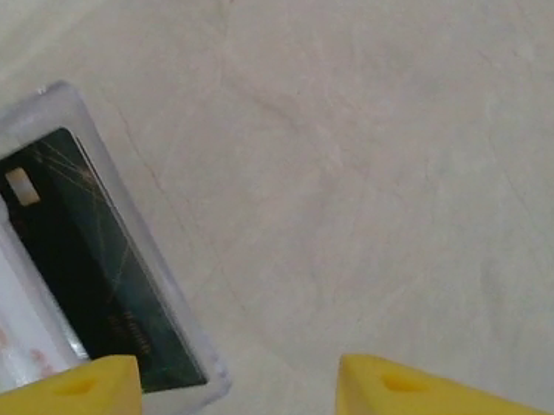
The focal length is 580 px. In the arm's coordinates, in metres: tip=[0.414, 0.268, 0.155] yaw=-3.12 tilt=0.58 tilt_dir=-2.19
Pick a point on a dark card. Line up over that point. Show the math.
Dark card: at (67, 225)
Spot straight below the gripper: (135, 289)
Error right in the picture ≈ -0.019 m
Error up in the picture ≈ 0.018 m
Picture right, in the arm's axes = (cos(yaw), sin(yaw)) = (cos(-3.12), sin(-3.12)) = (-1.000, -0.022)
Picture up, in the arm's axes = (-sin(yaw), cos(yaw)) = (0.022, -1.000)
Move = error right * picture right + error up * picture up = -0.019 * (-1.000, -0.022) + 0.018 * (0.022, -1.000) = (0.019, -0.018) m
Goal = tip + move = (0.414, 0.268) + (0.019, -0.018) = (0.433, 0.250) m
Distance to move = sqrt(0.019^2 + (-0.018)^2) = 0.026 m
Already lined up (within 0.02 m)? 0.026 >= 0.02, so no
